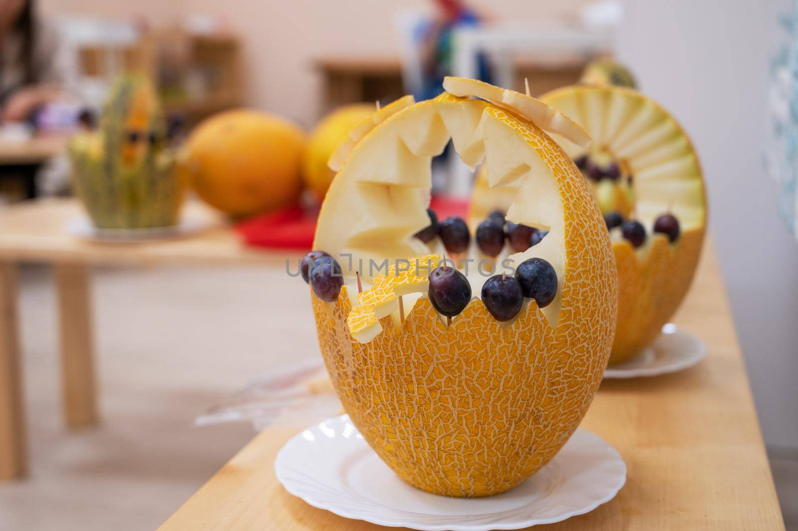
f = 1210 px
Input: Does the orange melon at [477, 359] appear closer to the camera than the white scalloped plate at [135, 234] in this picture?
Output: Yep
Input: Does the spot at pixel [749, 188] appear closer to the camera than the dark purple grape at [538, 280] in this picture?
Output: Nope
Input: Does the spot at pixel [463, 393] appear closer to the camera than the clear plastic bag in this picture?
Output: Yep
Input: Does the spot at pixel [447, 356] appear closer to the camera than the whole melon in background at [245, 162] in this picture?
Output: Yep
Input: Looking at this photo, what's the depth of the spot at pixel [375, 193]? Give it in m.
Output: The depth is 0.778 m.
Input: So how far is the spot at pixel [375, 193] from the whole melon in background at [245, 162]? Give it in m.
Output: I get 0.682 m.
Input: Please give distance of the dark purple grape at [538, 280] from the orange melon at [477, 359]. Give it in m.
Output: Around 0.060 m.
